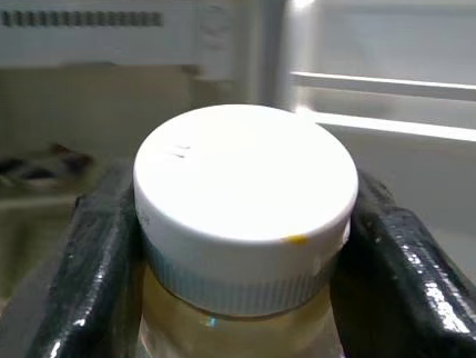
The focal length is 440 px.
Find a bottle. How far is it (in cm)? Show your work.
Position in the image: (247, 188)
Endpoints: (147, 271), (330, 271)
Span in pixels = 330 − 147 = 183 px
Actual span ≈ 3.0 cm
Distance = focal length × actual span ÷ span in pixels = 440 × 3.0 ÷ 183 = 7.2 cm
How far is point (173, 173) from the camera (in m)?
0.07
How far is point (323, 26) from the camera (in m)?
0.48
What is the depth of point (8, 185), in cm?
69.6
